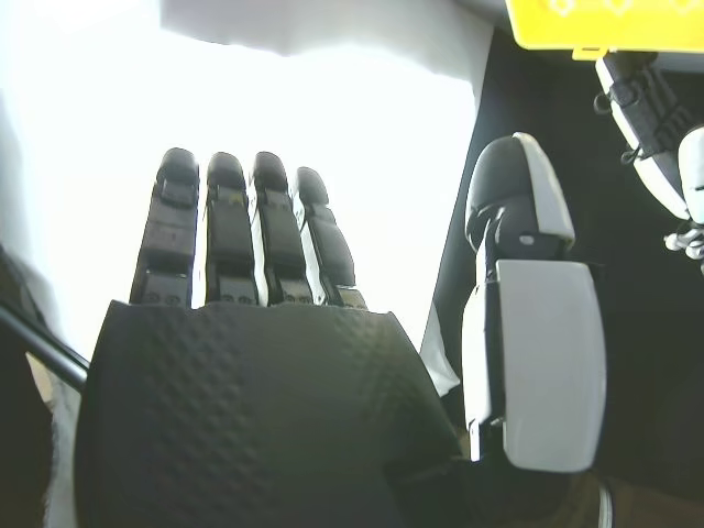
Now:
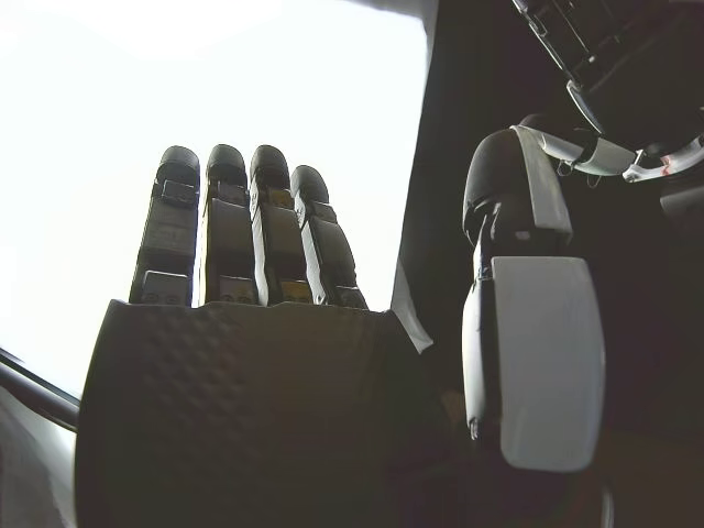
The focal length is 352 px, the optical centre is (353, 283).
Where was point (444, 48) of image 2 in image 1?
[488, 105]
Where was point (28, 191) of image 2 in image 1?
[122, 214]
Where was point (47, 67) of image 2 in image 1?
[154, 109]
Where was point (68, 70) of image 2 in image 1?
[170, 113]
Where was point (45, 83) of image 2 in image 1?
[150, 122]
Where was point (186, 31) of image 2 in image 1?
[270, 84]
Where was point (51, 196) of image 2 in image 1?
[141, 219]
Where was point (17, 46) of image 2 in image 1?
[132, 90]
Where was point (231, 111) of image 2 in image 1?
[300, 154]
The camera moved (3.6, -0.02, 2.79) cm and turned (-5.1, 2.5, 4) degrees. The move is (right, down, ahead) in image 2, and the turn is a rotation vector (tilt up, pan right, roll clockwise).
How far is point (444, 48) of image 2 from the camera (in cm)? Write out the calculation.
In image 1: (488, 105)
Lens distortion: too large to triangulate
Depth ≈ 50.1 cm
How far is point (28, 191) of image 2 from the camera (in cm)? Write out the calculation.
In image 1: (122, 214)
Lens distortion: too large to triangulate
Depth ≈ 27.0 cm
